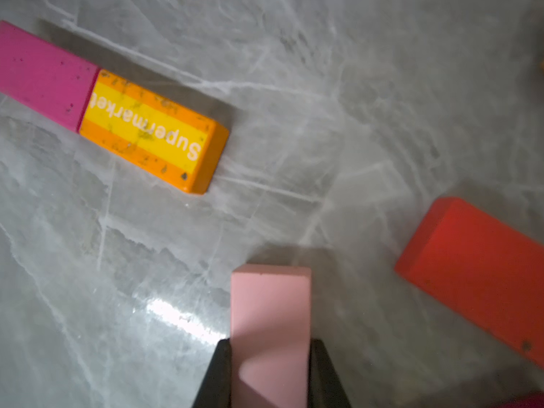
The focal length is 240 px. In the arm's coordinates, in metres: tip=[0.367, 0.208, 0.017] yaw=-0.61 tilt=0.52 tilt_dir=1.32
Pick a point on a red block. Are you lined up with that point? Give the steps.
Red block: pixel (540, 302)
Spot straight below the gripper: (275, 354)
Offset right in the picture ≈ 0.082 m
Offset up in the picture ≈ 0.026 m
Picture right, in the arm's axes = (cos(yaw), sin(yaw)) = (cos(-0.61), sin(-0.61)) = (0.820, -0.573)
Picture up, in the arm's axes = (-sin(yaw), cos(yaw)) = (0.573, 0.820)
Move = offset right · picture right + offset up · picture up = 0.082 · (0.820, -0.573) + 0.026 · (0.573, 0.820) = (0.082, -0.026) m
New position = tip + move = (0.367, 0.208) + (0.082, -0.026) = (0.449, 0.182) m
Distance to move = √(0.082² + (-0.026)²) = 0.086 m
Lined up (within 0.02 m)? 0.086 ≥ 0.02, so no
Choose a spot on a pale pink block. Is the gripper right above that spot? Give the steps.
Pale pink block: pixel (270, 290)
Spot straight below the gripper: (275, 354)
Offset right in the picture ≈ -0.001 m
Offset up in the picture ≈ 0.025 m
Picture right, in the arm's axes = (cos(yaw), sin(yaw)) = (cos(-0.61), sin(-0.61)) = (0.820, -0.573)
Picture up, in the arm's axes = (-sin(yaw), cos(yaw)) = (0.573, 0.820)
Move = offset right · picture right + offset up · picture up = -0.001 · (0.820, -0.573) + 0.025 · (0.573, 0.820) = (0.014, 0.021) m
New position = tip + move = (0.367, 0.208) + (0.014, 0.021) = (0.381, 0.229) m
Distance to move = √(0.014² + 0.021²) = 0.025 m
Lined up (within 0.02 m)? 0.025 ≥ 0.02, so no
